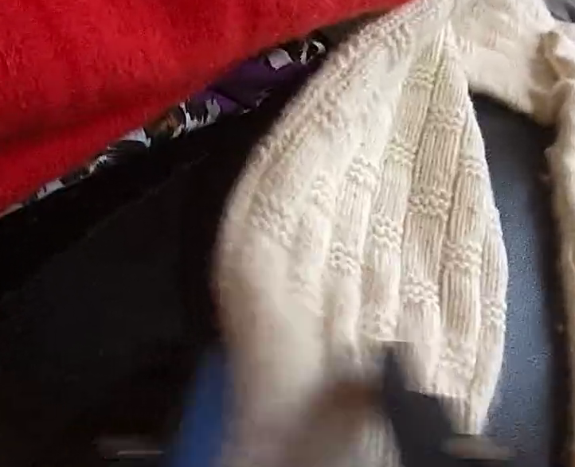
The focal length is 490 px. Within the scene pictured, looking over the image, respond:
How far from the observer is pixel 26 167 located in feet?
0.271

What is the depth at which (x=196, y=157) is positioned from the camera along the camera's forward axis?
168 millimetres

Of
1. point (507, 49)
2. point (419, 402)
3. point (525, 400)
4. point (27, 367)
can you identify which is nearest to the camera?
point (419, 402)

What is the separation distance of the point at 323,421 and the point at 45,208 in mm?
101

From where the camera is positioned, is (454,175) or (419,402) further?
(454,175)

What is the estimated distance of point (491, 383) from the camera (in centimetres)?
13.1

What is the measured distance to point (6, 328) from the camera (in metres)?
0.118

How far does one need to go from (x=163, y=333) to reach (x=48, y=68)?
0.270 ft

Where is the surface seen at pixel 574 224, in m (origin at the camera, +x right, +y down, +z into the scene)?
(0.121, -0.003, 0.183)

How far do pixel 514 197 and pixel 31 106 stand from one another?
0.611 feet

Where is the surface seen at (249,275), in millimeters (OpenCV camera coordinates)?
(-8, 9, 110)

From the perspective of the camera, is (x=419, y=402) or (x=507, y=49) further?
(x=507, y=49)

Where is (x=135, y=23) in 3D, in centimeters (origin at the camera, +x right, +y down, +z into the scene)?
(-2.8, -3.9, 8.2)

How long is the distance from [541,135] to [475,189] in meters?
0.115

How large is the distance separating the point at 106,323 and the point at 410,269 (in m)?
0.087

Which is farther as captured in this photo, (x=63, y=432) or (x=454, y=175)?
(x=454, y=175)

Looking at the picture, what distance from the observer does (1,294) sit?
0.400 ft

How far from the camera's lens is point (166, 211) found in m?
0.155

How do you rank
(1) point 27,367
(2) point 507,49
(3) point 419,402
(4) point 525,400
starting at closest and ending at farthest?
(3) point 419,402 < (1) point 27,367 < (4) point 525,400 < (2) point 507,49

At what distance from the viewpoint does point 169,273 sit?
0.470ft

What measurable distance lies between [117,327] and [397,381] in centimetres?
7.6

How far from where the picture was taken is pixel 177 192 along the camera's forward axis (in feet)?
0.526

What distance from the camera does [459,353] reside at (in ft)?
0.432
